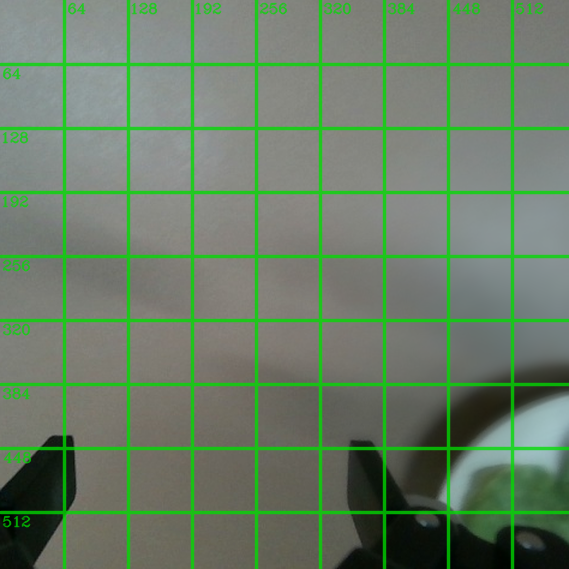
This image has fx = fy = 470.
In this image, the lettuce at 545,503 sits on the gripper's right.
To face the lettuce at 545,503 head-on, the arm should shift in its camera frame down.
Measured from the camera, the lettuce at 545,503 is 0.29 m away.
